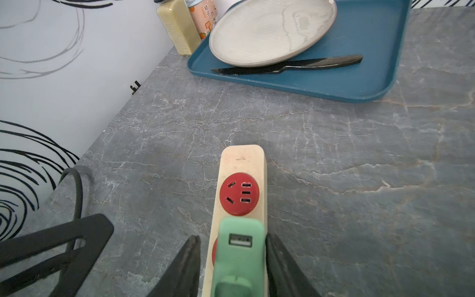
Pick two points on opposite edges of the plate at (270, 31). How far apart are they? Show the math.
Physical size ~ 19.4 cm
Edges: (210, 33), (325, 33)
Apparent size = 325 - 210 = 115 px
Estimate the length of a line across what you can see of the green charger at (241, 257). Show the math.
Physical size ~ 2.6 cm
Edges: (215, 256), (265, 258)
Apparent size = sqrt((265 - 215)**2 + (258 - 256)**2) = 50 px
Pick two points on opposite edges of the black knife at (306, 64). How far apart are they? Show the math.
Physical size ~ 20.3 cm
Edges: (216, 73), (361, 59)
Apparent size = sqrt((361 - 216)**2 + (73 - 59)**2) = 146 px
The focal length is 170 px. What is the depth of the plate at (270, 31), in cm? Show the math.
Distance from the camera = focal length * physical size / apparent size = 170 * 19.4 / 115 = 28.7 cm
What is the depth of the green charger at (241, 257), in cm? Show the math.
Distance from the camera = focal length * physical size / apparent size = 170 * 2.6 / 50 = 8.8 cm
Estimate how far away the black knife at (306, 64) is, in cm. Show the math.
Distance from the camera = focal length * physical size / apparent size = 170 * 20.3 / 146 = 23.6 cm
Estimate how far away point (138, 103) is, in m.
0.317
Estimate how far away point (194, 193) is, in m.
0.196
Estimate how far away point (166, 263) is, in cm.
16.8
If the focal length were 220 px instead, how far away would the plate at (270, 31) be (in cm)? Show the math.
Distance from the camera = focal length * physical size / apparent size = 220 * 19.4 / 115 = 37.1 cm
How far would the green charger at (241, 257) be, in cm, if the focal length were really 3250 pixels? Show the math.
Distance from the camera = focal length * physical size / apparent size = 3250 * 2.6 / 50 = 169.0 cm
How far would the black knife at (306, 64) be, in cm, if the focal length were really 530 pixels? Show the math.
Distance from the camera = focal length * physical size / apparent size = 530 * 20.3 / 146 = 73.7 cm
